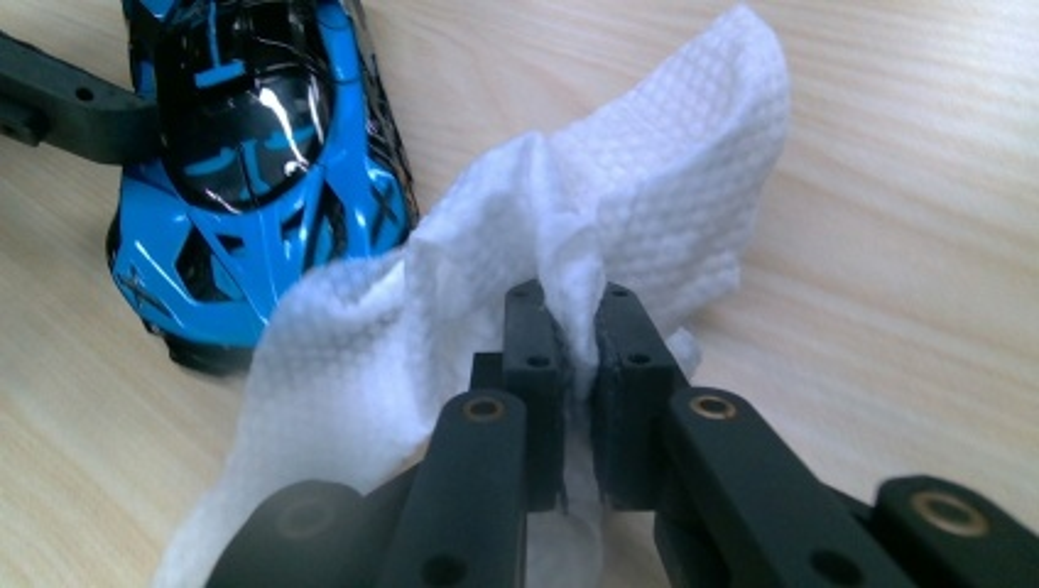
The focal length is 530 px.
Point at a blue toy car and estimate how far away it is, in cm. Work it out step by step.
Location: (268, 194)
Edges: (121, 186), (410, 186)
Size in pixels = 410 − 121 = 289 px
Real size ≈ 6.5 cm
Depth = focal length × real size / size in pixels = 530 × 6.5 / 289 = 11.9 cm
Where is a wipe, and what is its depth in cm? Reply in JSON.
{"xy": [616, 202], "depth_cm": 8.9}
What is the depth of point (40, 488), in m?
0.12
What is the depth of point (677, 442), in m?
0.06
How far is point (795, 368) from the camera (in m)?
0.11
